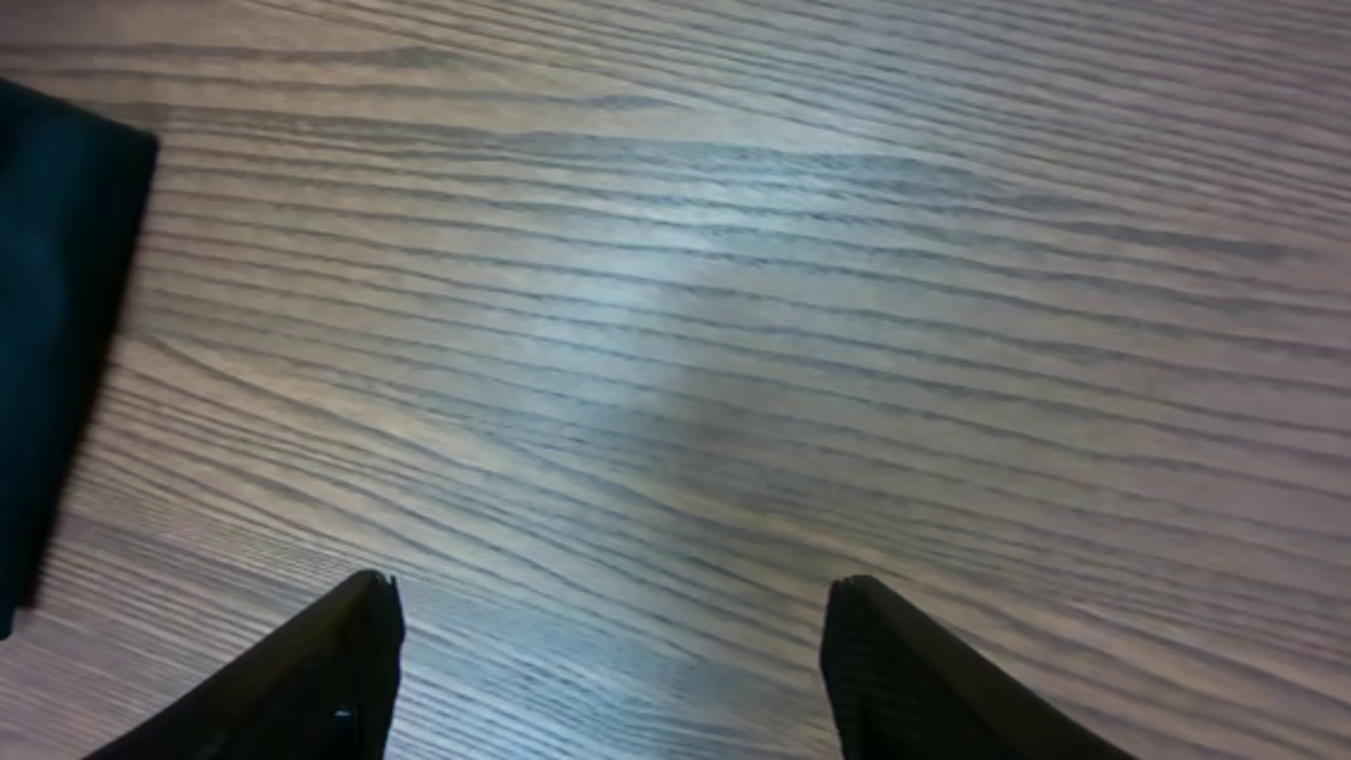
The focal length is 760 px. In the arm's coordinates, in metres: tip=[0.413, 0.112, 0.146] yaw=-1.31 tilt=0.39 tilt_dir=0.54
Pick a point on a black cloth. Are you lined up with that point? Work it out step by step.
Black cloth: pixel (5, 174)
Spot straight below the gripper: (665, 420)
Error right in the picture ≈ -0.215 m
Error up in the picture ≈ 0.079 m
Picture right, in the arm's axes = (cos(yaw), sin(yaw)) = (cos(-1.31), sin(-1.31)) = (0.258, -0.966)
Picture up, in the arm's axes = (-sin(yaw), cos(yaw)) = (0.966, 0.258)
Move = error right × picture right + error up × picture up = -0.215 × (0.258, -0.966) + 0.079 × (0.966, 0.258) = (0.021, 0.228) m
New position = tip + move = (0.413, 0.112) + (0.021, 0.228) = (0.434, 0.340) m
Length of the move = √(0.021² + 0.228²) = 0.229 m
Lined up (within 0.02 m)? 0.229 ≥ 0.02, so no
